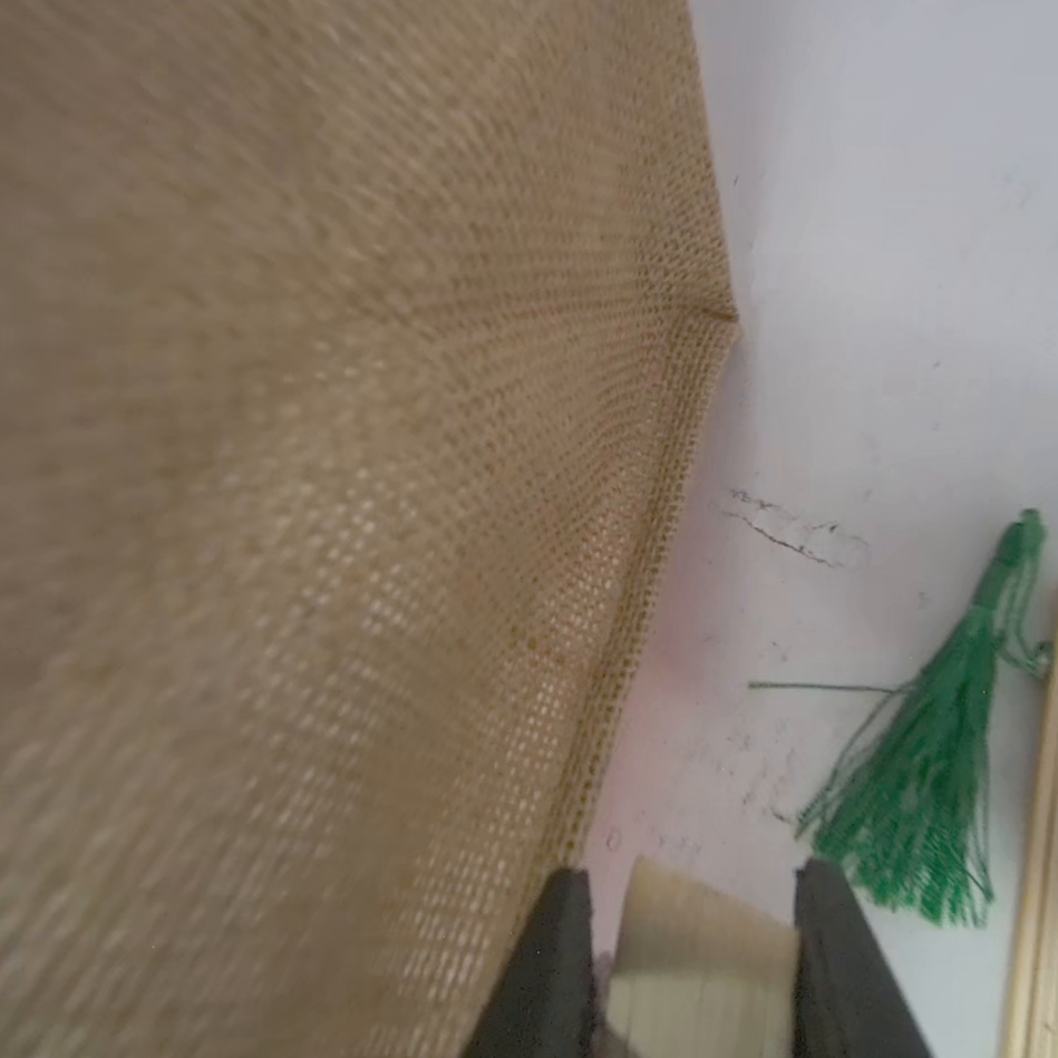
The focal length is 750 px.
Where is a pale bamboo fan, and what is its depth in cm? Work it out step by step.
Position in the image: (696, 971)
Endpoints: (606, 992), (794, 1007)
Span in pixels = √((794 − 606)² + (1007 − 992)²) = 189 px
Physical span ≈ 1.7 cm
Distance = focal length × physical span ÷ span in pixels = 750 × 1.7 ÷ 189 = 6.7 cm
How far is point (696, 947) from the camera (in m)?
0.073
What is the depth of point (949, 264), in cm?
20.8
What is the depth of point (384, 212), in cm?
8.2
